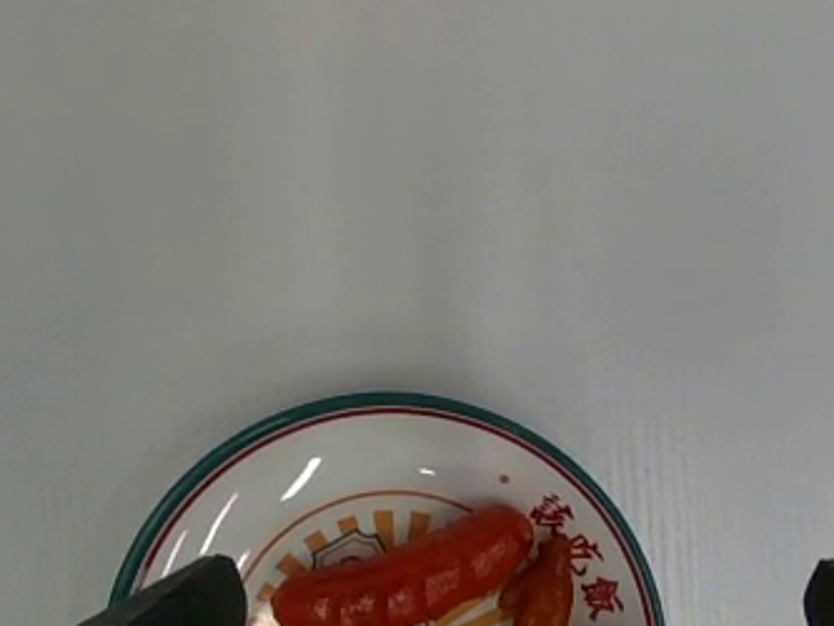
<question>How far do the fingertips need to slide left or right to match up with the food at pixel [354, 599] in centimeters?</question>
<answer>6.4 cm left</answer>
<question>How far does the TCP still need to travel forward to reach the level of the food at pixel [354, 599] in centimeters?</question>
<answer>9.8 cm</answer>
